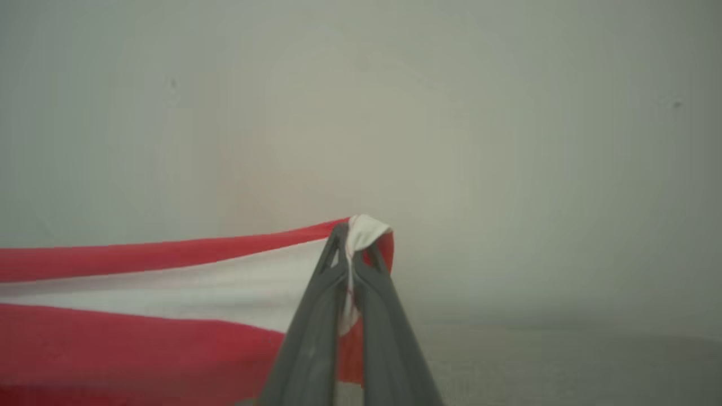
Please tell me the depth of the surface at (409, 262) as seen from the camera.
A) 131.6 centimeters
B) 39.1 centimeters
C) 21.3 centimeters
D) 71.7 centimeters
B
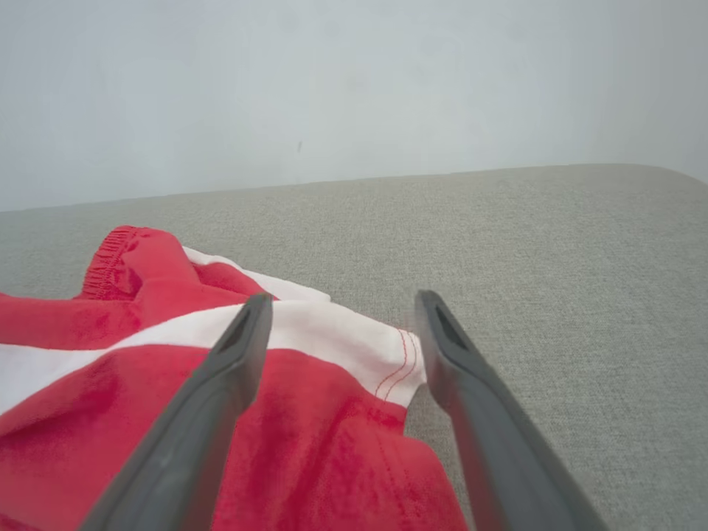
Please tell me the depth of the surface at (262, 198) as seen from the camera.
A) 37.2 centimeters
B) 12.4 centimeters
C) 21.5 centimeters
A
